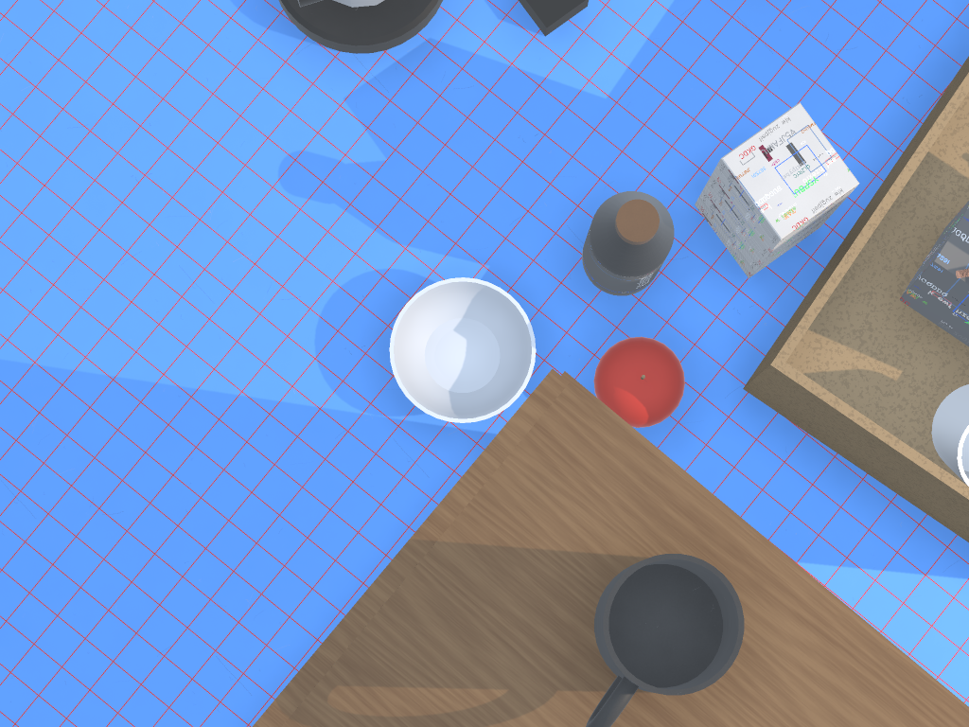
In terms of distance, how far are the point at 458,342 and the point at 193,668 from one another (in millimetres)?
312

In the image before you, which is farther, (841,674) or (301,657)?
(301,657)

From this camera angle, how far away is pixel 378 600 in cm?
148.9

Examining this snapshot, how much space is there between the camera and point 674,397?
195.5cm

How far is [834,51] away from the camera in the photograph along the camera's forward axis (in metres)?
2.036

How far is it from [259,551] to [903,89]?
0.600 meters

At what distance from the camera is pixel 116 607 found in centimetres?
198.2

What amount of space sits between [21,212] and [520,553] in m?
0.674

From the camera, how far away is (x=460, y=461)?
1.998 metres

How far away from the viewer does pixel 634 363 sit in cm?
194.7

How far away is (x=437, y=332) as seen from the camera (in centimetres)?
200.4

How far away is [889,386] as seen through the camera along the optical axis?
6.581 feet

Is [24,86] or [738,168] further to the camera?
[24,86]

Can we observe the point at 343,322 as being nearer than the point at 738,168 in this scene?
No

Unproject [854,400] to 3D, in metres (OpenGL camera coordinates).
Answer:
(0.277, -0.028, -2.004)

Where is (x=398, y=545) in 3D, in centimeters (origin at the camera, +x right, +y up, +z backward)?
(-6.4, -13.6, -199.0)

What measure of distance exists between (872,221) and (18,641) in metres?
0.697
